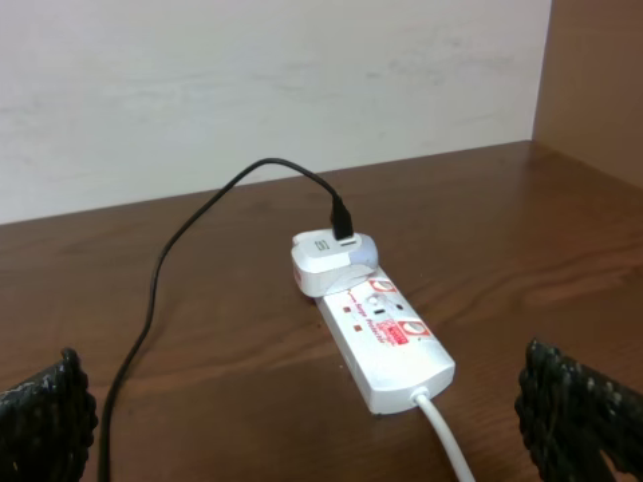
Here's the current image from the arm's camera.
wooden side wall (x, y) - (640, 93)
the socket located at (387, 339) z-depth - 30.7 cm.
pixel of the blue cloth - Blue cloth not found.
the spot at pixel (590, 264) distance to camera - 42.2 cm.
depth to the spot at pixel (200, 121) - 56.4 cm.
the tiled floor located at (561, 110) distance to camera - No tiled floor in this image.
